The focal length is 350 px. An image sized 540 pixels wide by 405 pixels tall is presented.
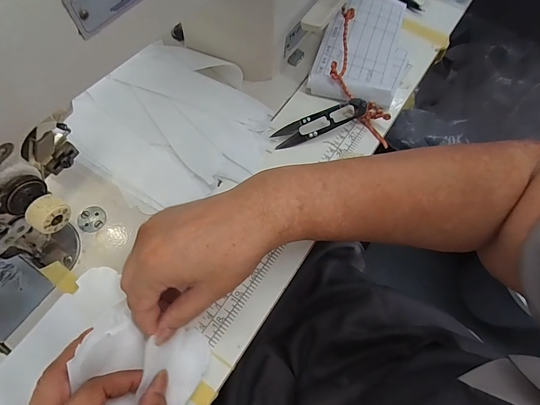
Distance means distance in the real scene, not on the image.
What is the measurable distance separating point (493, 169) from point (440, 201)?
0.139 feet

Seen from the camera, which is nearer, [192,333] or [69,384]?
[69,384]

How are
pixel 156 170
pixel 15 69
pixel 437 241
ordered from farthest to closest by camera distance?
pixel 156 170, pixel 437 241, pixel 15 69

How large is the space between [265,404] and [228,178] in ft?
0.804

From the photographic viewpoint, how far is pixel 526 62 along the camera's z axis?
0.666m

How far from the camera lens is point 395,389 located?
0.315 m

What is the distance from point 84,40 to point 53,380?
20.8cm

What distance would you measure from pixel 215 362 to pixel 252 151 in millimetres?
195

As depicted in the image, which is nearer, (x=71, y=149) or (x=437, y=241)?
(x=437, y=241)

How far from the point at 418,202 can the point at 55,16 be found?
23.5 cm

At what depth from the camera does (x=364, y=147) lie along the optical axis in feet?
1.190

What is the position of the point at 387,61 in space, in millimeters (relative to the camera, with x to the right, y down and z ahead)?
(135, -162, 402)

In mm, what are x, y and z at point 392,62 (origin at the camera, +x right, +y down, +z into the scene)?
(140, -160, 401)

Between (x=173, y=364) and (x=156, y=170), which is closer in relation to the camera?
(x=173, y=364)

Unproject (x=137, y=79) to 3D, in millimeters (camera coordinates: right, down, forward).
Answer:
(-137, -126, 361)

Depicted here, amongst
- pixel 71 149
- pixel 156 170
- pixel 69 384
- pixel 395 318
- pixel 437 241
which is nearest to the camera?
pixel 69 384

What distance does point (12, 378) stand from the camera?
0.258 m

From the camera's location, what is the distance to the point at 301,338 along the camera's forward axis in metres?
0.439

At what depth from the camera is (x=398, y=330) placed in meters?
0.439

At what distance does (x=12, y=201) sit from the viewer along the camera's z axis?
190 mm

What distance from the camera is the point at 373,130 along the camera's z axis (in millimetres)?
370

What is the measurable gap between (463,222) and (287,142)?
17.6cm

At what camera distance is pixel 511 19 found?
0.619 metres
